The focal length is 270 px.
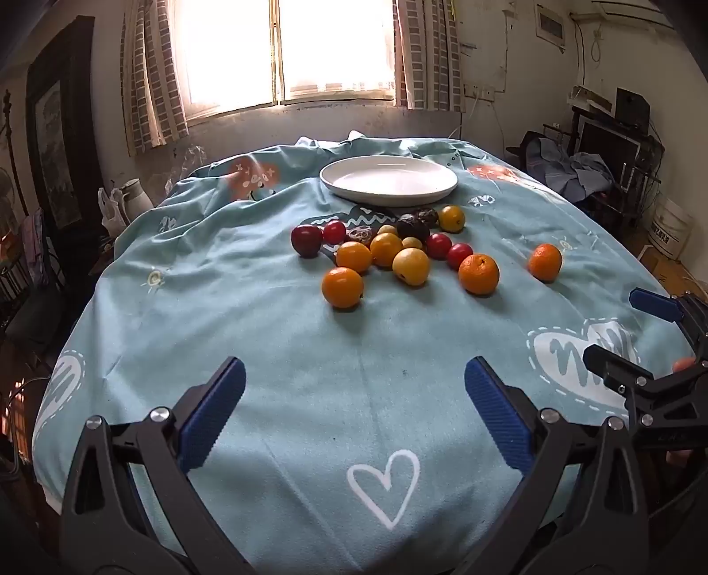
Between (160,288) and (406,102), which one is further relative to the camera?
(406,102)

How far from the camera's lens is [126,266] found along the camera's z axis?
0.974ft

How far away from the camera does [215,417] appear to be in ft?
0.25

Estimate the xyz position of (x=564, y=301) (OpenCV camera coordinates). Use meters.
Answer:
(0.235, 0.023, 0.236)

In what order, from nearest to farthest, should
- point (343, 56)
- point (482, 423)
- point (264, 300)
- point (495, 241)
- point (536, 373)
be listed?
point (482, 423) < point (536, 373) < point (264, 300) < point (495, 241) < point (343, 56)

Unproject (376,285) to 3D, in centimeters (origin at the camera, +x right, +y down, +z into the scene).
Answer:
(2.3, 0.5, 28.1)

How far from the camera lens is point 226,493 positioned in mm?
115

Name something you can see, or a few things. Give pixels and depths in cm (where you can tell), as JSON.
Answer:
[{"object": "yellow plum", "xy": [411, 266], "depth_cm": 26.5}, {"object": "empty white plate", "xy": [389, 181], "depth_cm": 50.3}, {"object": "white kettle", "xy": [132, 199], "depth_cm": 75.1}, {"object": "light blue tablecloth", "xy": [274, 354], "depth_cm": 21.7}, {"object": "window", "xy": [283, 48]}]

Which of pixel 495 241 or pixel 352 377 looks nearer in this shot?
pixel 352 377

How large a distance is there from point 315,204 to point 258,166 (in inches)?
6.58

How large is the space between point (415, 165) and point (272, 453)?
0.57 meters

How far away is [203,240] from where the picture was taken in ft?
1.18

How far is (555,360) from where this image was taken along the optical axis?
180mm

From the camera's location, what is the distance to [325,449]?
0.15 m

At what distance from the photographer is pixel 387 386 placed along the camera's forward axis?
190 mm

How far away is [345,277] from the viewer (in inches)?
9.65

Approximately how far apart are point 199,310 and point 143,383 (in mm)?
103

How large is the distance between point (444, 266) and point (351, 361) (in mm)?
163
